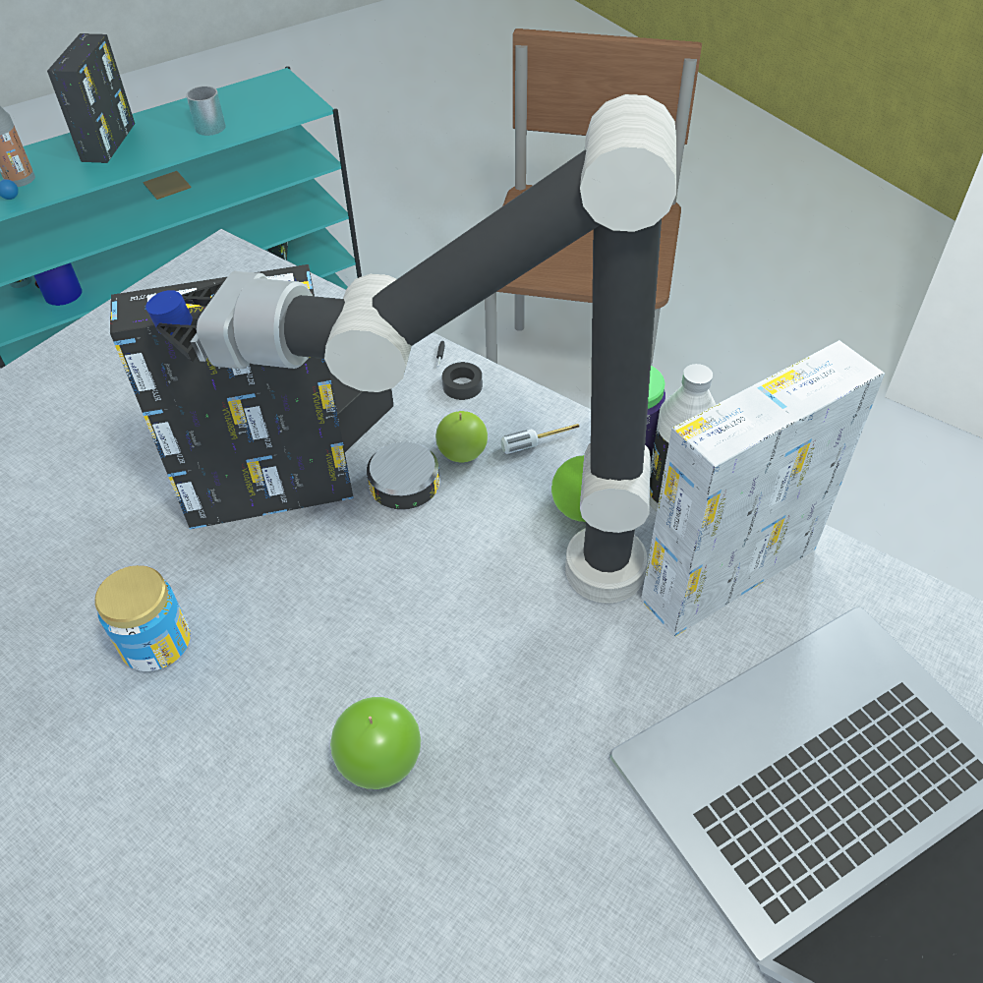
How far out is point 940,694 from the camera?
3.122ft

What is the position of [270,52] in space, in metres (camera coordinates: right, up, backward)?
(-0.912, 1.813, -3.972)

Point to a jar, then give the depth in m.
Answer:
[143, 617], 0.930 m

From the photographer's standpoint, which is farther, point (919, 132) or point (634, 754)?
point (919, 132)

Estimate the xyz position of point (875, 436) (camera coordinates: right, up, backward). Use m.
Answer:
(0.995, 0.141, -2.493)

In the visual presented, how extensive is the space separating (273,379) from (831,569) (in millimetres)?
638

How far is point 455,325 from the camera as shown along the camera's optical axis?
2.812 meters

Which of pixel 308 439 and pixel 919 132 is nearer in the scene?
pixel 308 439

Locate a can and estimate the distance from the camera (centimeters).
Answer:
[403, 476], 112.1 centimeters

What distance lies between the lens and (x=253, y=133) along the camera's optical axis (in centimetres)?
216.2

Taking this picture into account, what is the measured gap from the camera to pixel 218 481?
1.071 m

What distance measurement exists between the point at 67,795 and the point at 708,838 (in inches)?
23.56

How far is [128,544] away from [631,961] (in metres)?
0.699

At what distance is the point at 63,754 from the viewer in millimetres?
938

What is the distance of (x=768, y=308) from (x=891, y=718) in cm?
209.8

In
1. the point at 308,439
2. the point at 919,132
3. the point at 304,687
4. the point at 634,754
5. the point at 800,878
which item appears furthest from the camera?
the point at 919,132

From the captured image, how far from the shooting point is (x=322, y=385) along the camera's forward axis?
3.294 feet

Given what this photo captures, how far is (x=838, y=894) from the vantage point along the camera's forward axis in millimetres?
829

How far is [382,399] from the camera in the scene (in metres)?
1.216
